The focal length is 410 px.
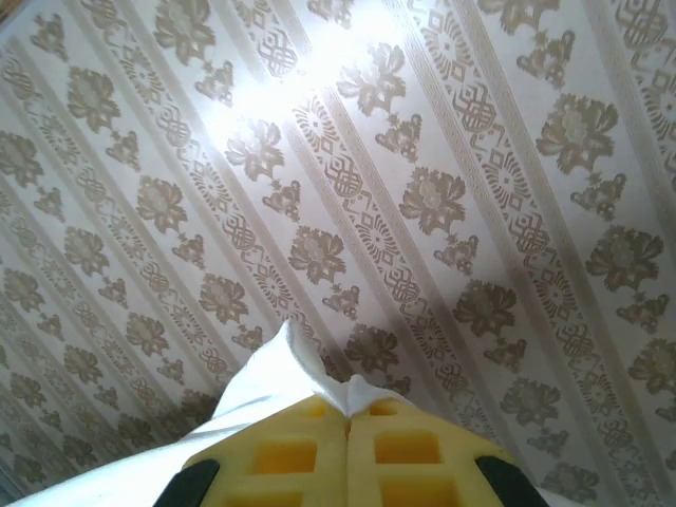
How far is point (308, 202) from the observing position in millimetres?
447

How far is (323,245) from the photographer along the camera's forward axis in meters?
0.462

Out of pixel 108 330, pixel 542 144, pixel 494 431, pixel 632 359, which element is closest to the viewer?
pixel 542 144

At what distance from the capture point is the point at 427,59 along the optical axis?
37.4cm

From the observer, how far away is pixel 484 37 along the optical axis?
359mm

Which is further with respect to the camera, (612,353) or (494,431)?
(494,431)

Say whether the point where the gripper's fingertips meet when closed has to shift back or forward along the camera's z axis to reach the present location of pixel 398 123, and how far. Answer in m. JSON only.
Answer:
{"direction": "forward", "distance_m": 0.306}

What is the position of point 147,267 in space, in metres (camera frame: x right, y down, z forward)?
(-0.247, 0.019, 0.523)

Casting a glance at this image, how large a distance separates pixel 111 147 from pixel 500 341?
0.496 m

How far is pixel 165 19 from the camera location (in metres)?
0.408

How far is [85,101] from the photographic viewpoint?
0.458 m

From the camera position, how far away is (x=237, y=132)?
43.5cm

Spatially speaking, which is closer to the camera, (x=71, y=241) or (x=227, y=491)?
(x=227, y=491)

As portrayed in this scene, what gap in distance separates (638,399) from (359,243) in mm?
354

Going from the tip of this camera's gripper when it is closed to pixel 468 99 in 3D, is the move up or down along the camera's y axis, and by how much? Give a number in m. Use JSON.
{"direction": "up", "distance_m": 0.177}

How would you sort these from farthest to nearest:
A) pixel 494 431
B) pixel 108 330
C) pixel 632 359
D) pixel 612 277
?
1. pixel 108 330
2. pixel 494 431
3. pixel 632 359
4. pixel 612 277

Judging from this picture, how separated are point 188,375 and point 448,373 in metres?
0.354

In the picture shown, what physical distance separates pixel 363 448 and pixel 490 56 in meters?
0.383

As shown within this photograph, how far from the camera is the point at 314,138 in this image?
0.421 m

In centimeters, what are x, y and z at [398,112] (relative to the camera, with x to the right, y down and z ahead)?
(5.5, -13.5, 39.6)

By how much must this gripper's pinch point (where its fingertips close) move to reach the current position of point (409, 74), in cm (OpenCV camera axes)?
(6.2, -20.2, 28.8)

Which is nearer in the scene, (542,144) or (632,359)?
(542,144)

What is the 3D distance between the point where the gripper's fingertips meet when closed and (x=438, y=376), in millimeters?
432

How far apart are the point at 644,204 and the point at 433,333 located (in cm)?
24.3

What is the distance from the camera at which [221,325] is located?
0.533 meters

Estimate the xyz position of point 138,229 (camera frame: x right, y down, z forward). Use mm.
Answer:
(-249, -29, 505)

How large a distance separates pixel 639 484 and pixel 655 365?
168 millimetres
